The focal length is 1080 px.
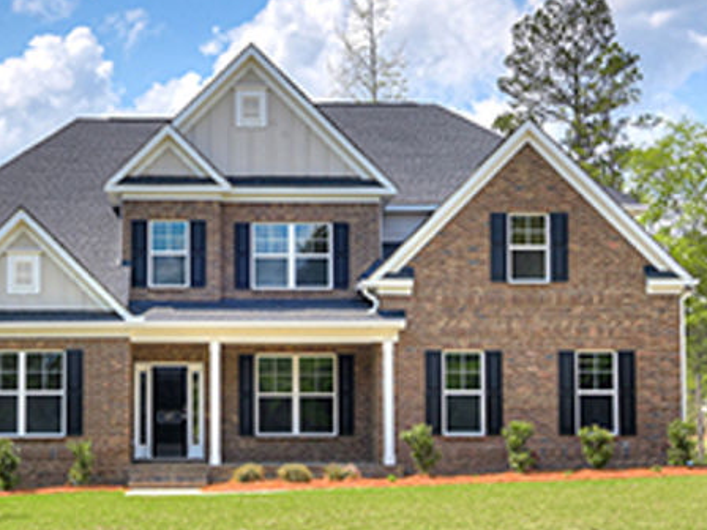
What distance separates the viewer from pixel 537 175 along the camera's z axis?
22.5 metres

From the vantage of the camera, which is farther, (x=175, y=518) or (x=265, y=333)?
(x=265, y=333)

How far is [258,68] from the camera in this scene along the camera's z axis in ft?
76.8

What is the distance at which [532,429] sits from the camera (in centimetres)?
2160

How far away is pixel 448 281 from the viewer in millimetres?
22232

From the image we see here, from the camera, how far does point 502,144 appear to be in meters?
22.3

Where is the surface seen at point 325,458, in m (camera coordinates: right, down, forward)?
(-0.59, 4.11, 23.07)

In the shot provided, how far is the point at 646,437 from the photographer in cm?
2240

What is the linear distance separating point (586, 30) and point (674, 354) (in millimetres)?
19286

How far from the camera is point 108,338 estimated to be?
2123 cm

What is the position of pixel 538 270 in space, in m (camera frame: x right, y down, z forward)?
(3.81, 0.11, 22.61)

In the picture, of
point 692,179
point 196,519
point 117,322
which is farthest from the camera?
point 692,179

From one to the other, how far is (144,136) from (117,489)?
35.7 feet

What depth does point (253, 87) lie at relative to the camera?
77.0 ft

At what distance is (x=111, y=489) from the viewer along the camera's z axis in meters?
20.3

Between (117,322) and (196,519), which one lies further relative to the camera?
(117,322)

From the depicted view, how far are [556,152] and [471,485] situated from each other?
7.17 metres

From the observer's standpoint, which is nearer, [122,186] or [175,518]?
[175,518]

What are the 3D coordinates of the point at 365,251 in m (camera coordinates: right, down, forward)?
(0.25, -0.29, 23.69)

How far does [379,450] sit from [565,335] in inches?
176

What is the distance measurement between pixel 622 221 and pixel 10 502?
13.1 metres

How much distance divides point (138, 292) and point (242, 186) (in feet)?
10.4

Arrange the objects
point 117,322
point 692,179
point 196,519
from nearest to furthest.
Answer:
point 196,519 < point 117,322 < point 692,179
